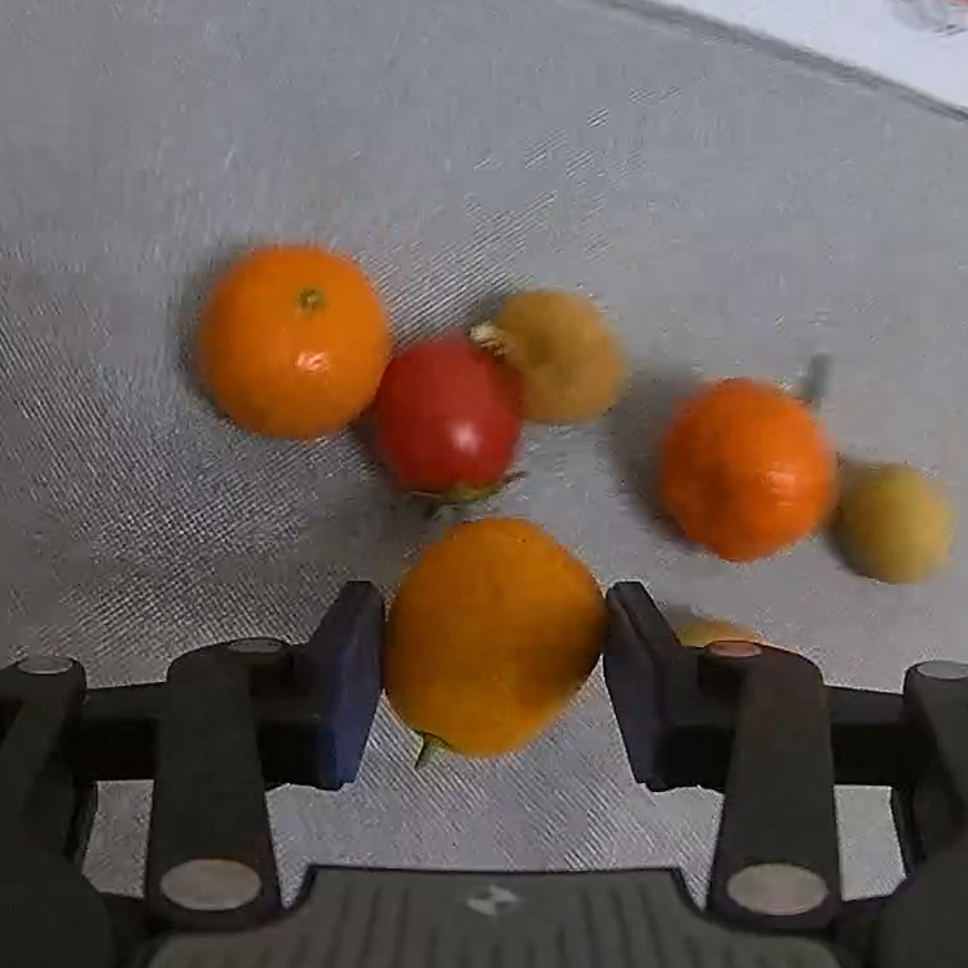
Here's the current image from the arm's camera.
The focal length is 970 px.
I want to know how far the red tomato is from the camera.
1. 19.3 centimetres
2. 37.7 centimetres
1
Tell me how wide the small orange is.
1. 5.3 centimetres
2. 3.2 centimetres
2
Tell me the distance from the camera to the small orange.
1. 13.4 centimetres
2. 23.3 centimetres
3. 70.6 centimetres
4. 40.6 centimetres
1
